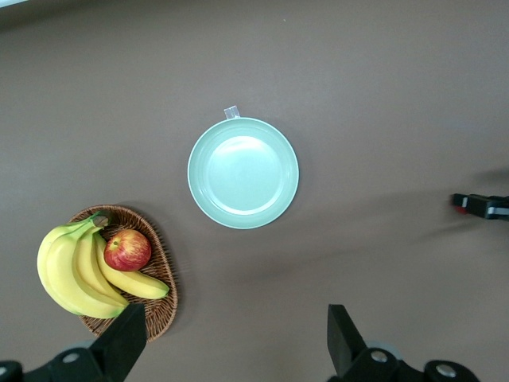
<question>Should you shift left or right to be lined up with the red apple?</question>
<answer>left</answer>
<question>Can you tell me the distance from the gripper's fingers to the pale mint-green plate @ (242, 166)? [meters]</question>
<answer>0.416 meters</answer>
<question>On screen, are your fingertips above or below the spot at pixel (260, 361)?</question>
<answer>above</answer>
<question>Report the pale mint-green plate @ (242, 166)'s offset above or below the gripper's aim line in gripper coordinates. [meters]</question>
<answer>up: 0.077 meters</answer>
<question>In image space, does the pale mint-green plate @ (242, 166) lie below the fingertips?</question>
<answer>no</answer>
